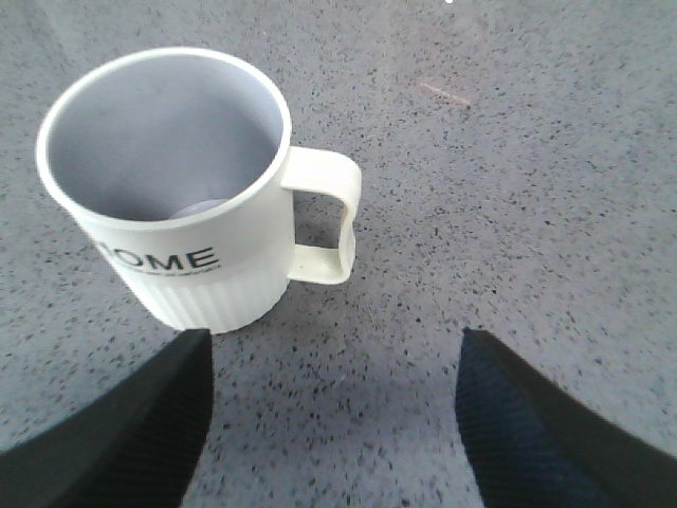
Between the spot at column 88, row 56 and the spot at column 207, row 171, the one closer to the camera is the spot at column 207, row 171.
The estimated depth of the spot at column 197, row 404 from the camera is ten centimetres.
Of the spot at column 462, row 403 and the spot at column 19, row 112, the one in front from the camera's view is the spot at column 462, row 403.
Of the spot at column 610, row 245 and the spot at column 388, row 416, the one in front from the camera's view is the spot at column 388, row 416.
